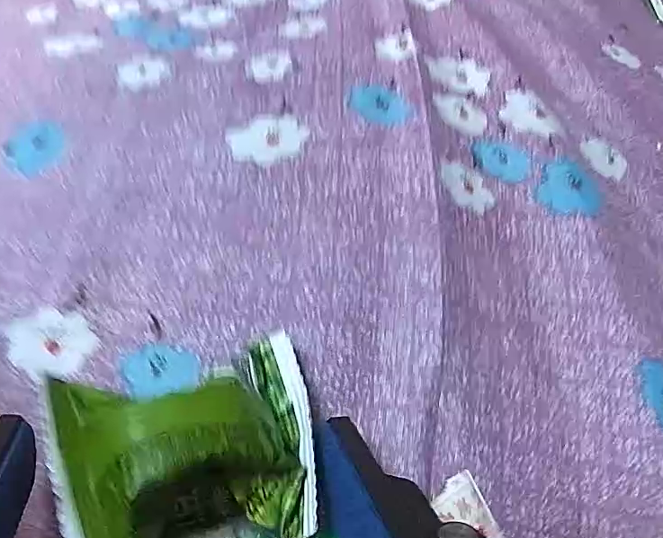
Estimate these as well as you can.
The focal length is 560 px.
The image puts point [288, 180] at a depth of 173 millimeters.
The image puts point [479, 453] at a depth of 129 millimeters.
The image puts point [62, 504] at a depth of 89 millimeters.
The image puts point [524, 73] at a depth of 216 millimeters.
